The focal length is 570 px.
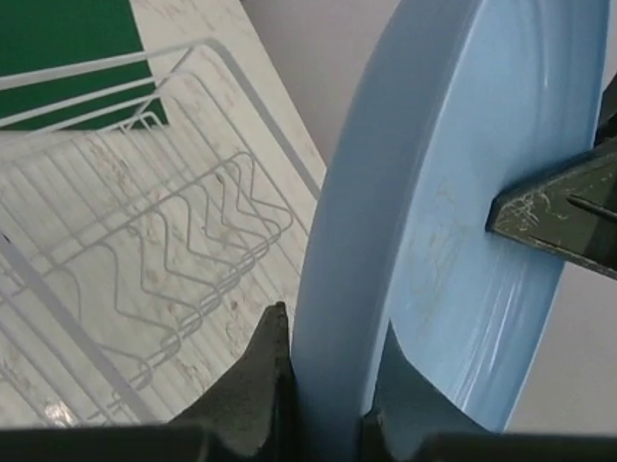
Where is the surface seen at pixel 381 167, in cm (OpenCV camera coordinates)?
(1.2, -1.0, 9.0)

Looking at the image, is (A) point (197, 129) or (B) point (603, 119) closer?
(B) point (603, 119)

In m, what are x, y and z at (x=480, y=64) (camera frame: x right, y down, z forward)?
(0.054, -0.052, 0.176)

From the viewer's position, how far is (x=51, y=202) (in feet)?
1.425

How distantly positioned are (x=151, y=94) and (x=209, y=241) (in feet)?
0.504

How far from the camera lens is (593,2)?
185 mm

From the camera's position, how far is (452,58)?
87mm

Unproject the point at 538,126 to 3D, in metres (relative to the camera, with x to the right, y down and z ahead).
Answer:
(0.090, -0.041, 0.220)

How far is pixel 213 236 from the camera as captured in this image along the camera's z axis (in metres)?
0.569

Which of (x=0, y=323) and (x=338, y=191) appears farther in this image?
(x=0, y=323)

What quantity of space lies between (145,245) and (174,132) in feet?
0.515

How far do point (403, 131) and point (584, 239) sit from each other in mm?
170

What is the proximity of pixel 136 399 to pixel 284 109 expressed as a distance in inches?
24.46

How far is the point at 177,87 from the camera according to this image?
2.094 ft

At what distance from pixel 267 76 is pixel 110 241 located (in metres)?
0.457

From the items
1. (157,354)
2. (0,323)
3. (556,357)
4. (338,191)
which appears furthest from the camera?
(556,357)

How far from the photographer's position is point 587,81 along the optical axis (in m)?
0.210

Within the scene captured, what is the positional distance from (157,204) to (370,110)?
0.444m

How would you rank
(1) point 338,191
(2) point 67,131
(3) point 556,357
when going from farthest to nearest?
(3) point 556,357 > (2) point 67,131 > (1) point 338,191

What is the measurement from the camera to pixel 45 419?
0.354 m

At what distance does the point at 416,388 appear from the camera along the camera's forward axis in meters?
0.089

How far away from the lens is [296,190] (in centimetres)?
75.8

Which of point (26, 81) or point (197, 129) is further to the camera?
point (197, 129)
